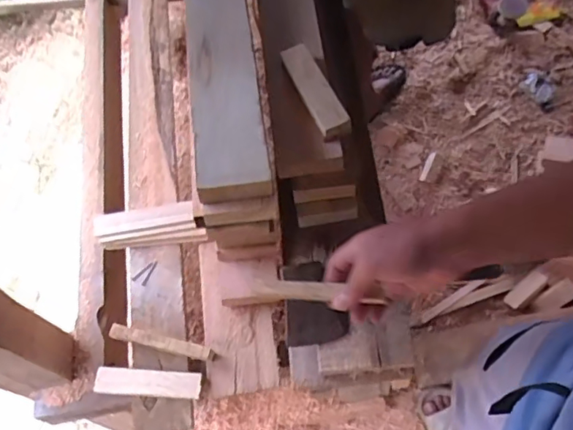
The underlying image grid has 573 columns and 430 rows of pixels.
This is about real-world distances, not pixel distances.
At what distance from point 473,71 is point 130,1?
1.10 m

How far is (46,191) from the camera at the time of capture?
2.20 m

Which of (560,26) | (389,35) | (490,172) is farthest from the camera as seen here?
(560,26)

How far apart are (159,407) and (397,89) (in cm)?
128.8

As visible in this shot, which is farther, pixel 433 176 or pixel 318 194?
pixel 433 176

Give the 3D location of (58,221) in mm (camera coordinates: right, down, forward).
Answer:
(-898, 24, 2096)

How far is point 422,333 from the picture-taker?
130.4cm

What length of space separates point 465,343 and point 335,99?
2.897 feet

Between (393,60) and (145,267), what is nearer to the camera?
(145,267)

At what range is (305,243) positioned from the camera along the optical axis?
0.73 m

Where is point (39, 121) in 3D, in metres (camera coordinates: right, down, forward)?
(-1.099, -0.414, 2.370)

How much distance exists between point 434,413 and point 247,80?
0.96 metres

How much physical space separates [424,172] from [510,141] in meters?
0.27

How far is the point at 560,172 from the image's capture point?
17.55 inches

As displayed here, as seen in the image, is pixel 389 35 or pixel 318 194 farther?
pixel 389 35

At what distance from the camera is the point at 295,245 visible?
2.387ft

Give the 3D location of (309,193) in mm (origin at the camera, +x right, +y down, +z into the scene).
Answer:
(29, -28, 681)

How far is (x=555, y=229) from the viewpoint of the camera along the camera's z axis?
18.21 inches

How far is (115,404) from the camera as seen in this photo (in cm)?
71.1

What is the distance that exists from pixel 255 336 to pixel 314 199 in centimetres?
20.1

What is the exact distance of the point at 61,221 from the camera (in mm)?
2081

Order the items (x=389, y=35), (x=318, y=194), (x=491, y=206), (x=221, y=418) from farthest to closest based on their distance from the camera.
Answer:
(x=389, y=35) > (x=221, y=418) > (x=318, y=194) > (x=491, y=206)

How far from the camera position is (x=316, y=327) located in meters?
0.66
